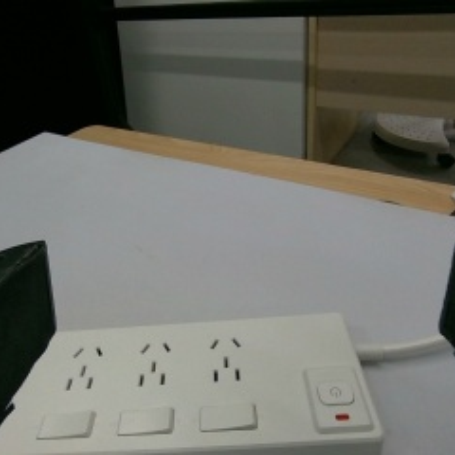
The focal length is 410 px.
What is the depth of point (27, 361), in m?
0.081
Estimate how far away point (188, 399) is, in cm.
22.7
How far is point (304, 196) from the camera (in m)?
0.437
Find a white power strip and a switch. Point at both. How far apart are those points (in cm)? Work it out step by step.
White power strip: pixel (247, 385), depth ≈ 23.0 cm
Switch: pixel (226, 418), depth ≈ 21.5 cm
Offset in the image plane ≈ 1.7 cm
Depth offset = 23.0 − 21.5 = 1.5 cm
Distance = √(offset in the image plane² + depth offset²) = √(1.7² + 1.5²) = 2.3 cm
